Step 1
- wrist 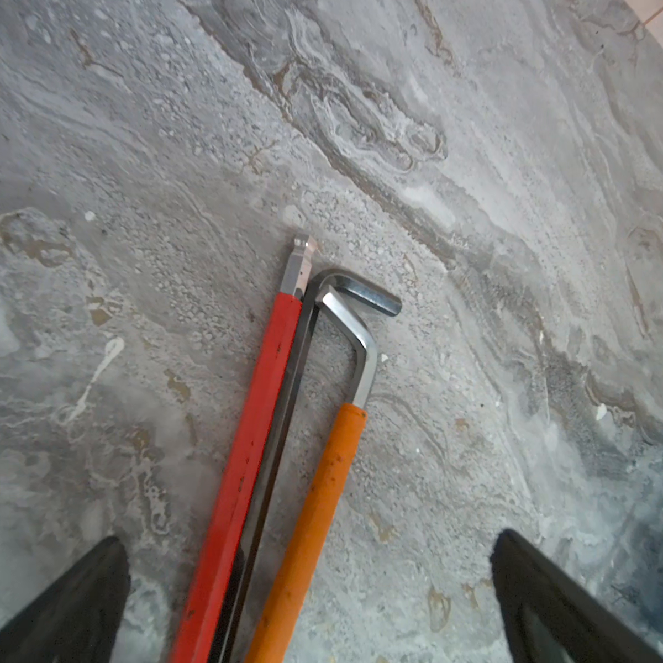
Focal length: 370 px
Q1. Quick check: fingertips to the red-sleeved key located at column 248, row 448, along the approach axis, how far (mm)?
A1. 39 mm

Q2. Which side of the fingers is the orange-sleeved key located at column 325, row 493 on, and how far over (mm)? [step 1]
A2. right: 7 mm

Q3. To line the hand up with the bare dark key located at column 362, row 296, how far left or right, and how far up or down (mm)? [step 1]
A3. right: 25 mm, up: 31 mm

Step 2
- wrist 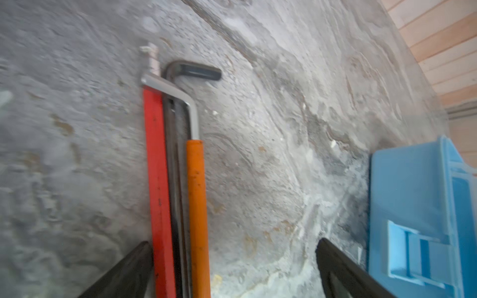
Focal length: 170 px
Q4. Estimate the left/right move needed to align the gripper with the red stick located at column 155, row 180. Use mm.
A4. left: 47 mm

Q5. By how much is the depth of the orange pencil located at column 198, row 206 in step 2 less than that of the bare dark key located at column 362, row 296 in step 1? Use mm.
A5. 53 mm

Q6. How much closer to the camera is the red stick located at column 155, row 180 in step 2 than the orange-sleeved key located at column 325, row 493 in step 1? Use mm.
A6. 35 mm

